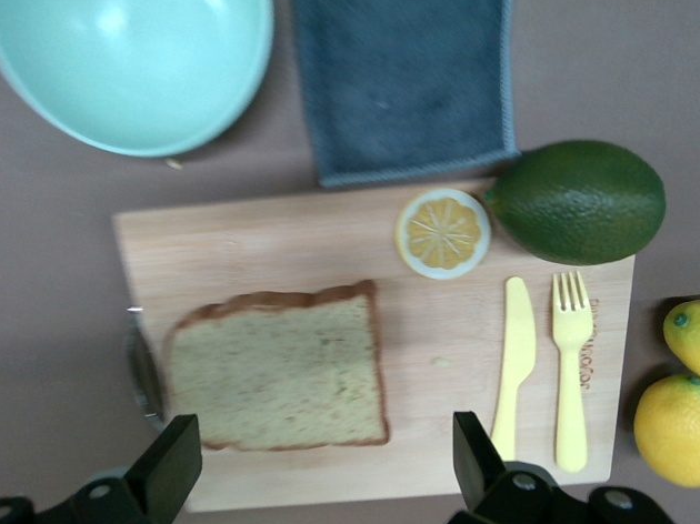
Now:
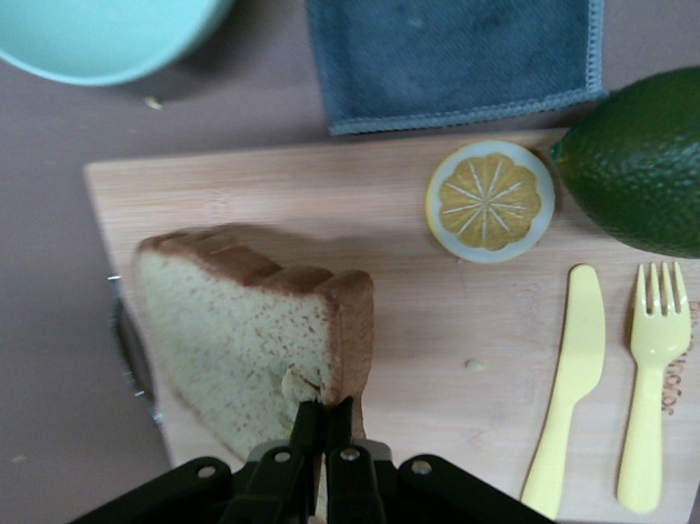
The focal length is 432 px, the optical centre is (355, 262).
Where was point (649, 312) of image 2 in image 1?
[563, 309]
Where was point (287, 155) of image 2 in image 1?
[288, 203]
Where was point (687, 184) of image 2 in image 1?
[570, 216]
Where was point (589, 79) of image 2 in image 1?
[506, 143]
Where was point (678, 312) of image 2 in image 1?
[583, 308]
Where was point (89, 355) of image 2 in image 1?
[103, 382]
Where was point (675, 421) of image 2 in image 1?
[591, 393]
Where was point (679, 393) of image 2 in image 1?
[591, 371]
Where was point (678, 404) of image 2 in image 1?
[592, 380]
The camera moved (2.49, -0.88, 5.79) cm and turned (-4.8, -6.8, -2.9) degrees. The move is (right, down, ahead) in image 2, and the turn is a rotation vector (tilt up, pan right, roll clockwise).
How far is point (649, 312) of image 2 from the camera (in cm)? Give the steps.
In image 1: (563, 309)
Lens distortion: small
Corrected for the turn = (563, 309) rotated by (4.8, 6.8, 2.9) degrees = (627, 287)
Disparity in y = 287 - 312 = -25 px
Pixels from centre = 287 - 262 = 25 px
Depth = (focal length · move down - pixels from centre · move ahead) / disparity = (432 · (-0.88) - 25 · 5.79) / (-25) = (-380.16 - 144.75) / (-25) = -524.91 / (-25) = 21.0 cm
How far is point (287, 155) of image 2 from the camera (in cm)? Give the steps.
In image 1: (288, 203)
Lens distortion: small
Corrected for the turn = (288, 203) rotated by (4.8, 6.8, 2.9) degrees = (343, 164)
Disparity in x = 343 - 287 = 56 px
Pixels from centre = 343 - 355 = -12 px
Depth = (focal length · move right - pixels from centre · move ahead) / disparity = (432 · 2.49 - (-12) · 5.79) / 56 = (1075.68 - (-69.48)) / 56 = 1145.16 / 56 = 20.4 cm
